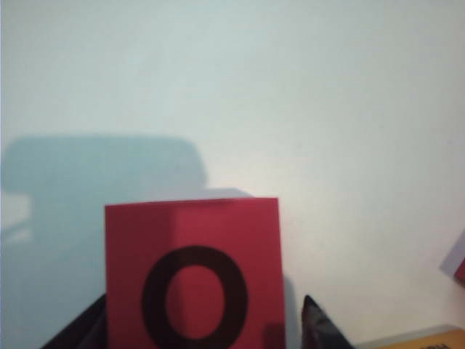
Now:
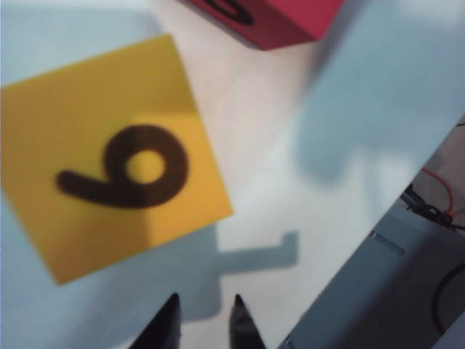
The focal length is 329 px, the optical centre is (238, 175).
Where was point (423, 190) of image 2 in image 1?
out of view
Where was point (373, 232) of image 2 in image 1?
out of view
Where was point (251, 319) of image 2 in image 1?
on the gripper
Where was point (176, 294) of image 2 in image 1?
on the gripper
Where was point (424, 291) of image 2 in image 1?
out of view
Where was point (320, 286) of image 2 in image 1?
out of view
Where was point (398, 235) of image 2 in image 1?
out of view
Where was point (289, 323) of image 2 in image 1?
out of view
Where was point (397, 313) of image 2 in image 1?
out of view
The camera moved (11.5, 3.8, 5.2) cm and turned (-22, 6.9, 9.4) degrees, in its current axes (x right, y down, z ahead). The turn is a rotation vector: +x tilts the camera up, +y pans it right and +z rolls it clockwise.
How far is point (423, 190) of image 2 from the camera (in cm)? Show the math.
Same point in image 1: out of view, so can't triangulate
Depth ≈ 105.2 cm
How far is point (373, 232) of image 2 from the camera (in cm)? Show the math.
Same point in image 1: out of view, so can't triangulate
Depth ≈ 51.0 cm
